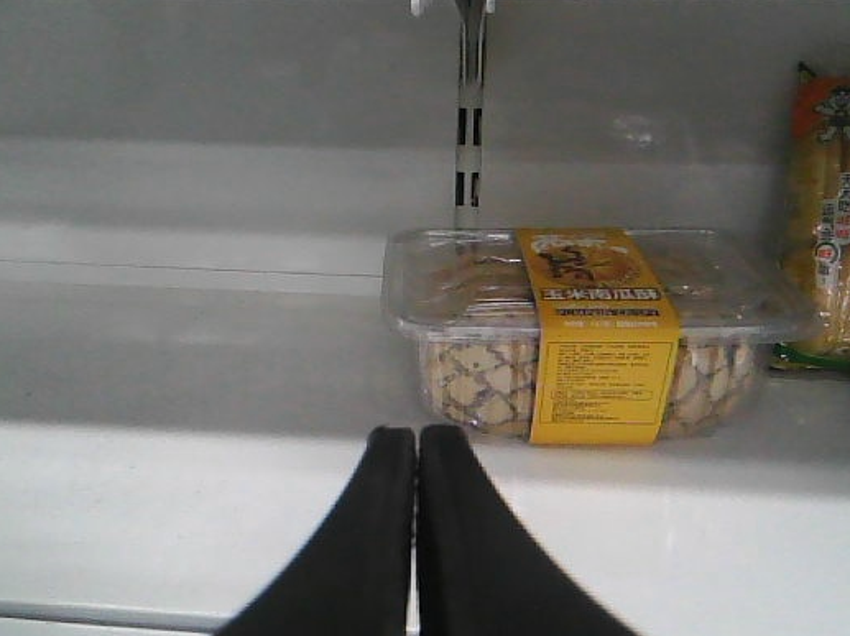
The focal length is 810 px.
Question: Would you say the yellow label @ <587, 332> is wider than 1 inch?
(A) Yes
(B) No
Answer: A

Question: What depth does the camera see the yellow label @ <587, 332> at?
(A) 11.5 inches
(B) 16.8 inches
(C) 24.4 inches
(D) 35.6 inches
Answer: B

